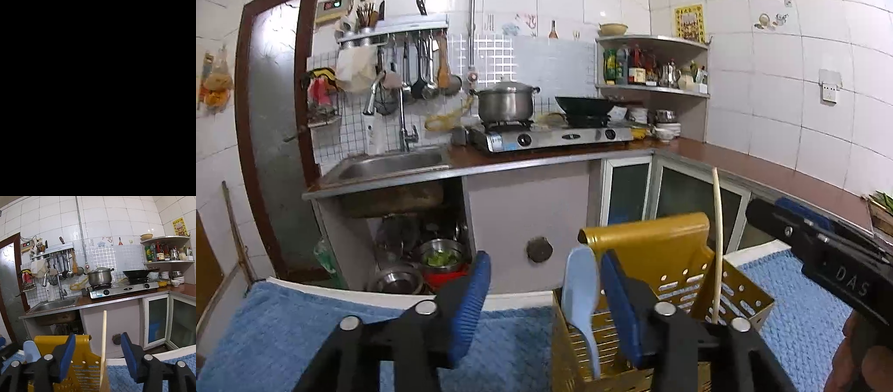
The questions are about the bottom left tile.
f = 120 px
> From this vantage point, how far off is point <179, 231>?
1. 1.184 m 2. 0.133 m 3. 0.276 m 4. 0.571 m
1.
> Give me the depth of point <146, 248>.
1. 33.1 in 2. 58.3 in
2.
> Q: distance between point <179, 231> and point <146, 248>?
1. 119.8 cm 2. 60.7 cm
2.
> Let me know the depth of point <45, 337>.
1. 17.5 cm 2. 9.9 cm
1.
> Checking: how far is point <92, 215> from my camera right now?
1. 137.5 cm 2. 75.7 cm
1.
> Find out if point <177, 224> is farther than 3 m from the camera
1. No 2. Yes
1.
